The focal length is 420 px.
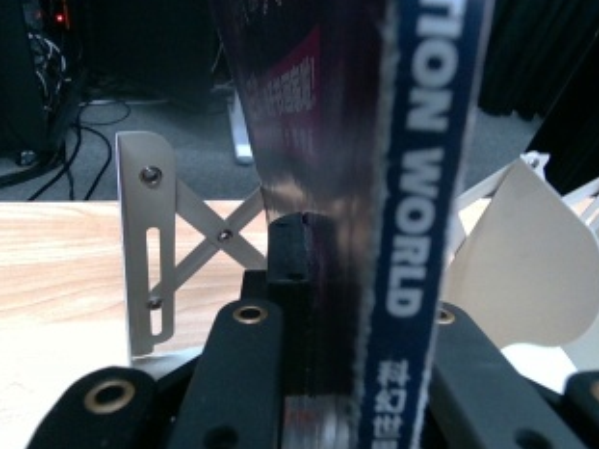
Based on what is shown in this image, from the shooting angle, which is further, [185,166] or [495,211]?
[185,166]

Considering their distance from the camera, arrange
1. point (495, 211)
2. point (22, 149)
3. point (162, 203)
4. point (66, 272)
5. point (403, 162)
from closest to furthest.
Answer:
point (403, 162) < point (162, 203) < point (495, 211) < point (66, 272) < point (22, 149)

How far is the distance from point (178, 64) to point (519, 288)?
1655 millimetres

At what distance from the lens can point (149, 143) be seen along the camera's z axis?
0.560ft

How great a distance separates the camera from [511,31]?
7.216 ft

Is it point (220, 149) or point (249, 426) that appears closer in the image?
point (249, 426)

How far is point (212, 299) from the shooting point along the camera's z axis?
1.040 ft

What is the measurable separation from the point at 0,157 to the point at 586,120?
6.186 ft

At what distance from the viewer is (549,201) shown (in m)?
0.240

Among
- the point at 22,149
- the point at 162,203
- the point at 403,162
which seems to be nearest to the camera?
the point at 403,162

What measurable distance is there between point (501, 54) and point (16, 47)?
2229mm

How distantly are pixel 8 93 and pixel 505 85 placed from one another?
2.380 meters

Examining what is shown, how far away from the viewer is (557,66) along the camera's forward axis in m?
2.383

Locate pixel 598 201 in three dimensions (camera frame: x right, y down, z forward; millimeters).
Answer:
(211, -16, 306)

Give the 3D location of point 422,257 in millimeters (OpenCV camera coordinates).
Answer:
(13, 3, 43)

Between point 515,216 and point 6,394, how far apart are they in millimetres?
327

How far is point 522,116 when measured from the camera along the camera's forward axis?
2.498 m

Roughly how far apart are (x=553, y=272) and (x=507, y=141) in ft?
7.252

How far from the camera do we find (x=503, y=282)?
0.274 metres

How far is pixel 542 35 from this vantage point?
2.249m

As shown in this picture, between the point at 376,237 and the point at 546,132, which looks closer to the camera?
the point at 376,237

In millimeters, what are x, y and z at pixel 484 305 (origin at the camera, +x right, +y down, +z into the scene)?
(126, 55, 291)

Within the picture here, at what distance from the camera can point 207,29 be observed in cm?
151.0
